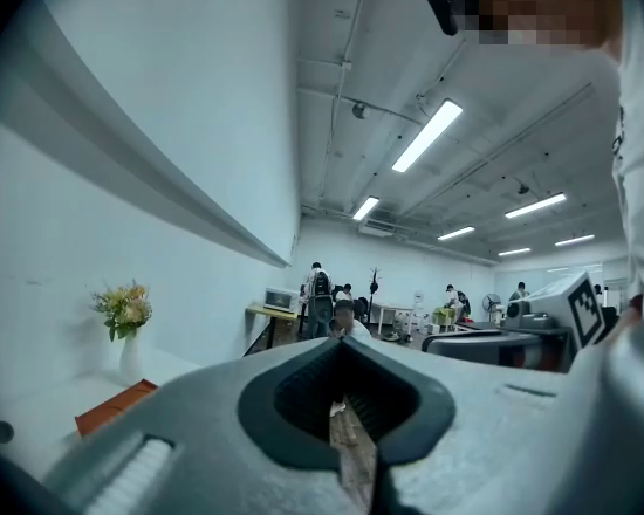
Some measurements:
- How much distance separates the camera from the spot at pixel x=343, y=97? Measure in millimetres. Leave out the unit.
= 1409
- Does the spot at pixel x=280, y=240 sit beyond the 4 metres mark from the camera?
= No
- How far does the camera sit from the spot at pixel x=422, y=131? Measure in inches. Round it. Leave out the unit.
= 56
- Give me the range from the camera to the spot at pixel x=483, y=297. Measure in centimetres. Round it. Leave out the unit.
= 447
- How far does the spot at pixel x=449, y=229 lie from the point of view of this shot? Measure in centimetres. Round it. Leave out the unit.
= 452
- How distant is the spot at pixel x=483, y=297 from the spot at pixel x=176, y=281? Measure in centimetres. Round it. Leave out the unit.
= 721
